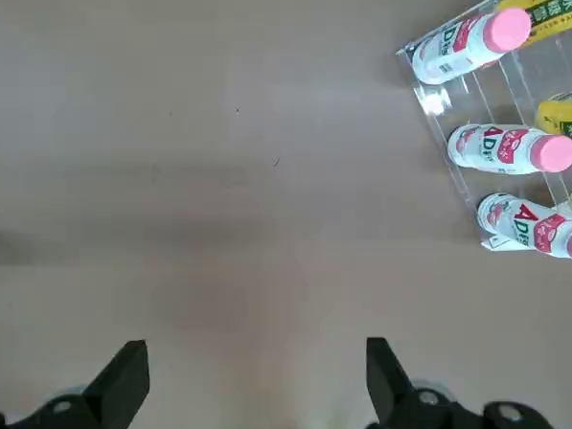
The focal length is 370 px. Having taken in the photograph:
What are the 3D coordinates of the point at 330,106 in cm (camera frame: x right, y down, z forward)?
(6.7, -16.5, 56.6)

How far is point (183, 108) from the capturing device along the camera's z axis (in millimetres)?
562

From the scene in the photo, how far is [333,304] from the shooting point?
2.099 feet

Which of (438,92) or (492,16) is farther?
(438,92)

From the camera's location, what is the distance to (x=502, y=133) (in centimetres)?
45.2

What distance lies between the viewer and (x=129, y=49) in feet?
1.779

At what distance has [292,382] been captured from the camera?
673mm

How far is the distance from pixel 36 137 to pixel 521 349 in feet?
2.922

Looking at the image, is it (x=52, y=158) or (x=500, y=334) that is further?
(x=500, y=334)

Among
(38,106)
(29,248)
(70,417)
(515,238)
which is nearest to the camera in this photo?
(70,417)

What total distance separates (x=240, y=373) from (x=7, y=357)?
0.417 metres

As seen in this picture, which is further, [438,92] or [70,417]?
[438,92]

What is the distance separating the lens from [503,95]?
1.828 feet

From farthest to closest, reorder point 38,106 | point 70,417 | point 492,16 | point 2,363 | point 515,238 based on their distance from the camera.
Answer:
point 2,363 > point 38,106 > point 515,238 > point 492,16 > point 70,417

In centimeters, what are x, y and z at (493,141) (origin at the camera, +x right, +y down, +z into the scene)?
(25.9, -9.1, 46.2)

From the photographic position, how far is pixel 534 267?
63.0 cm

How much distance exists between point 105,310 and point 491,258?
66.4cm

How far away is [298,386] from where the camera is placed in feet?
2.214

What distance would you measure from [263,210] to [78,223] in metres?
0.306

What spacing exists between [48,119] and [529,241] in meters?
0.711

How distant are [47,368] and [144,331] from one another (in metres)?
0.195

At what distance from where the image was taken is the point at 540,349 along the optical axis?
2.179 ft

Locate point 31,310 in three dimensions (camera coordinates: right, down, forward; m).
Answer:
(-0.442, 0.167, 0.633)
